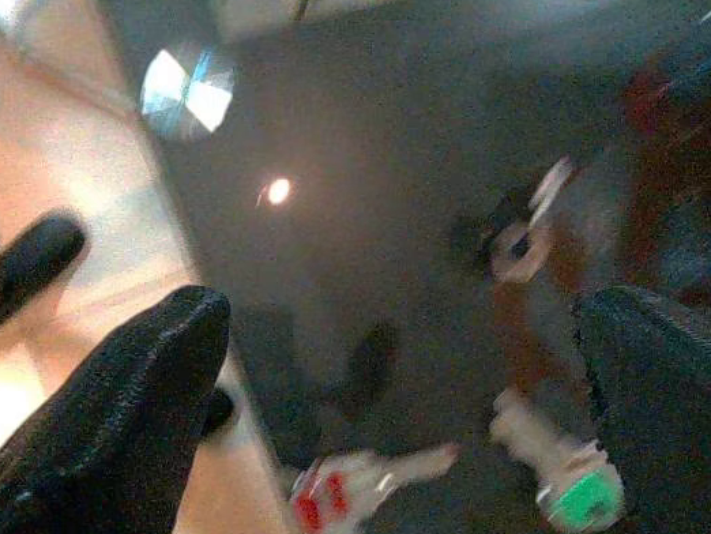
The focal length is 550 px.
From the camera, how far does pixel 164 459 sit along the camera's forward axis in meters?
0.077

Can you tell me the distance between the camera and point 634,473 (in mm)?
85

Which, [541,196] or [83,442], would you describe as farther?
[541,196]

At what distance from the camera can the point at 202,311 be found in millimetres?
90

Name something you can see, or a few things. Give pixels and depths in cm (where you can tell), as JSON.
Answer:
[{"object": "red-tagged key", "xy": [335, 493]}, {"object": "green-tagged key", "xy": [563, 477], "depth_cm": 18.0}, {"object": "metal ring", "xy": [520, 240]}]

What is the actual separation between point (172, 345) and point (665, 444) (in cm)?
7.1

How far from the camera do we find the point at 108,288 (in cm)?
70.6

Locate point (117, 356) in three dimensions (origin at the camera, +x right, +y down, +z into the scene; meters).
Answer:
(-0.031, 0.012, 0.073)

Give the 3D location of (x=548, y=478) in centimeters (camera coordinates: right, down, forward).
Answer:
(6.3, 6.9, 17.9)

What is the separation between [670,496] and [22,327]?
0.729 metres

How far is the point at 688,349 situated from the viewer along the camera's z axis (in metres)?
0.072

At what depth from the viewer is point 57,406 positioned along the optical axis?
0.223 feet

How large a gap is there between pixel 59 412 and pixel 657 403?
0.259ft

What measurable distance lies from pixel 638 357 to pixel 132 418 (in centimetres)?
6.9

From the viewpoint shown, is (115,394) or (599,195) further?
(599,195)

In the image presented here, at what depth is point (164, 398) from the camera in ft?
0.244

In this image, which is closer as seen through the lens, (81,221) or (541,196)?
(541,196)

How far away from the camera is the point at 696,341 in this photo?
0.239 ft
